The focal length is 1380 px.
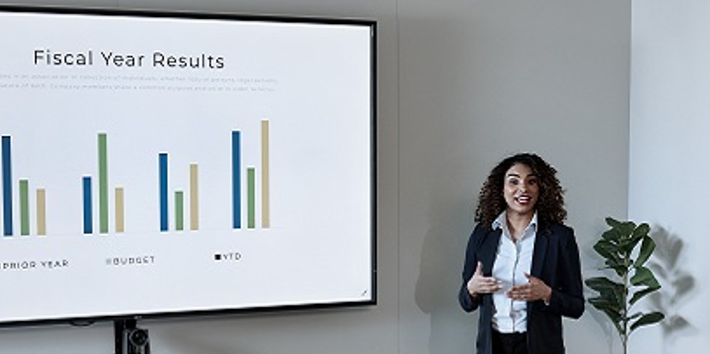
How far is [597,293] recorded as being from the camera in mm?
6630

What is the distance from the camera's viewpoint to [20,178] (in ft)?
18.1

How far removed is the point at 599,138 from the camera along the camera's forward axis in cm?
672

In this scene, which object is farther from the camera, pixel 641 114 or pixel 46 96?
pixel 641 114

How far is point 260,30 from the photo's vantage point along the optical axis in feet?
19.2

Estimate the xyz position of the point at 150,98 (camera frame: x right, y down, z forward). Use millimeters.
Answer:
(-822, -318, 5667)

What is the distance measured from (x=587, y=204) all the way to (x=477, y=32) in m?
1.03

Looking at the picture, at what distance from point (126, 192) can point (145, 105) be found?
0.36 m

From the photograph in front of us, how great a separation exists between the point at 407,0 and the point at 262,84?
856 mm

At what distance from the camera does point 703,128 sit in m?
6.26

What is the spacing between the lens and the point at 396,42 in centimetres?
626

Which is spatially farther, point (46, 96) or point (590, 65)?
point (590, 65)

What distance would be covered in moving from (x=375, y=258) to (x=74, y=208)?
1348 mm

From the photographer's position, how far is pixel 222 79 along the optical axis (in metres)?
5.79

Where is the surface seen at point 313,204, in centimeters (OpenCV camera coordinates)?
(-18, 12, 601)

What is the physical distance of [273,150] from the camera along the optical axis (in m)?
5.91

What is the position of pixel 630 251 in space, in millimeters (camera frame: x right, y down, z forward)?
(1261, 344, 6249)

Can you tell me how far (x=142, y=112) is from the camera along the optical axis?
5650 mm

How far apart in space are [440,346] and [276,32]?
1684mm

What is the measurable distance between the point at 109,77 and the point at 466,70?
172cm
